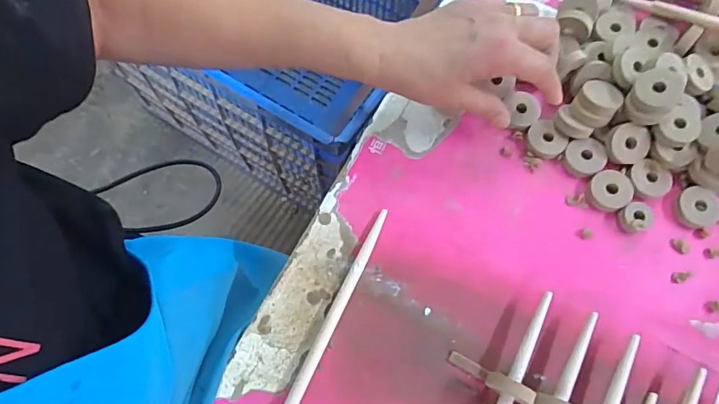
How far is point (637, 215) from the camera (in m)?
0.384
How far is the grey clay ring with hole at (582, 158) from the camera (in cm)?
40.4
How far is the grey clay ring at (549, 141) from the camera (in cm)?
40.9
